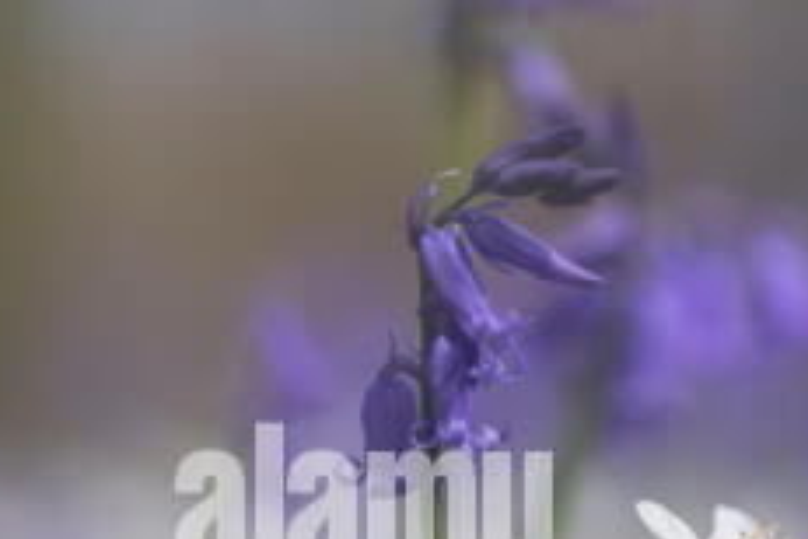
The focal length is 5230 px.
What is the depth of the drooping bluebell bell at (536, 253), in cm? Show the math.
Edge pixels: (462, 212), (594, 286)
Actual size: about 2.1 cm
Apparent size = sqrt((594 - 462)^2 + (286 - 212)^2) = 151 px
Depth = focal length * actual size / apparent size = 5230 * 2.1 / 151 = 72.7 cm
